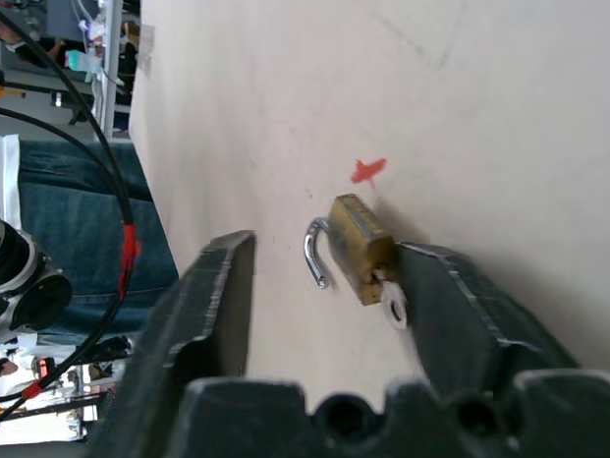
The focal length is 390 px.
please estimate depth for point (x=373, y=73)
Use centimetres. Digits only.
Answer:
11.5
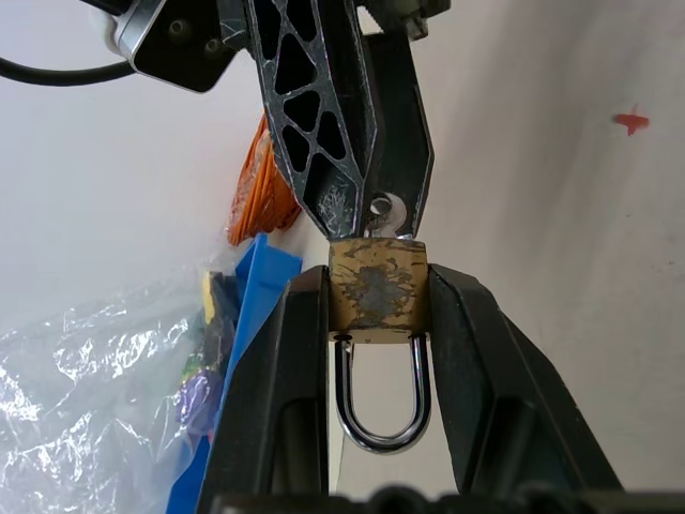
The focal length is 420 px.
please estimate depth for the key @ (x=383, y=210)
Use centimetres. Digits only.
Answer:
10.2
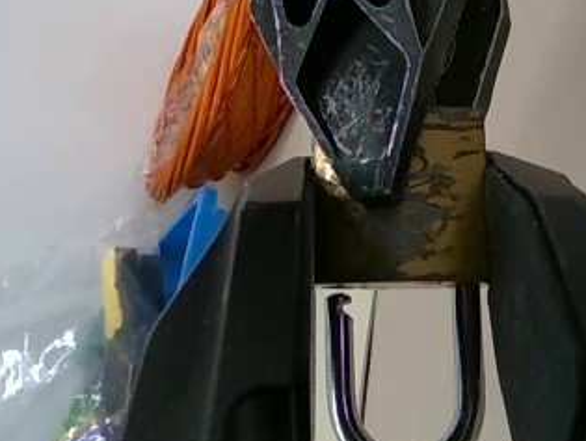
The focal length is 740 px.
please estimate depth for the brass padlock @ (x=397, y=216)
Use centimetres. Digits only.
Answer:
8.7
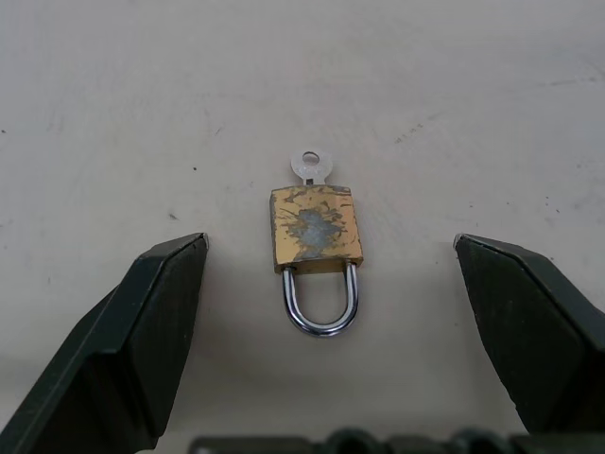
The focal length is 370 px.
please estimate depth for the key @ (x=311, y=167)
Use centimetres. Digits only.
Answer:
11.2
